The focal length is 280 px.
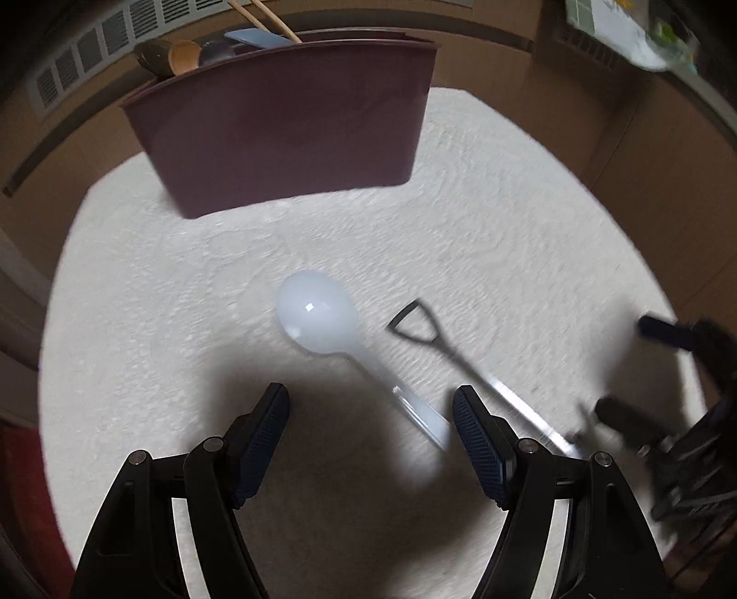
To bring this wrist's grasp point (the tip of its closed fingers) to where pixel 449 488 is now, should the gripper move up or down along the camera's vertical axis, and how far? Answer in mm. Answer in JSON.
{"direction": "down", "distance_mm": 41}

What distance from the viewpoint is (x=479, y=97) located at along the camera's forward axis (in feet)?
1.118

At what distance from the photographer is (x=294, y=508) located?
0.310 ft

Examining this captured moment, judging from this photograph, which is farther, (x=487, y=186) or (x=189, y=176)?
(x=487, y=186)

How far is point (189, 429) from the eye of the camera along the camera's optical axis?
10.7 centimetres

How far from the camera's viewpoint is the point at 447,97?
283 millimetres

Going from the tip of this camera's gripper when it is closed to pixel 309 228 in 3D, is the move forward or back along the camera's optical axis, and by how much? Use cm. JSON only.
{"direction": "forward", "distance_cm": 3.2}

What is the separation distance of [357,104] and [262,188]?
8.0 centimetres

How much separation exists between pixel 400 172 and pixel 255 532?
22.0 cm

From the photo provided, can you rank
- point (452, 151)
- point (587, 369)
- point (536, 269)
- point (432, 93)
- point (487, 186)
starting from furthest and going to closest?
1. point (432, 93)
2. point (452, 151)
3. point (487, 186)
4. point (536, 269)
5. point (587, 369)

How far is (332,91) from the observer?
0.374 feet

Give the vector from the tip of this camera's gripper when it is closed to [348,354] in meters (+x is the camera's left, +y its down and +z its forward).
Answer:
(0.009, -0.015, -0.003)

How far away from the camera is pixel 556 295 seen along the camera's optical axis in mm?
147

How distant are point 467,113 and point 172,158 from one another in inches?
12.14

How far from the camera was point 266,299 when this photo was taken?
14.0 cm

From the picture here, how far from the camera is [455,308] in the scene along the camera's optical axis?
5.55 inches

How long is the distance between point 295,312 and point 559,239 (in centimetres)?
18.7

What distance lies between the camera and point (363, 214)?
17.0 centimetres

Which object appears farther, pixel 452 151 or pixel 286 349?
pixel 452 151

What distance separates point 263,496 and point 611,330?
0.721ft

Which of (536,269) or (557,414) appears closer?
(557,414)

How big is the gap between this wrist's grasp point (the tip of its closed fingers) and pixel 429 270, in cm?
6.9

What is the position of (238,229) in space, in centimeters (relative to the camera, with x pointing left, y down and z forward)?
(8.3, -5.2, 16.2)

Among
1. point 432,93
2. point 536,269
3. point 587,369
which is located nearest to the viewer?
point 587,369

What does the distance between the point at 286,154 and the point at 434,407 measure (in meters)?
0.158

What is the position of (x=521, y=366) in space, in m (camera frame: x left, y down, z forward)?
(-0.077, 0.028, 0.126)

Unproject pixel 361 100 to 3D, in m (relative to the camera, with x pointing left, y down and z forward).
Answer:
(0.004, -0.114, 0.123)
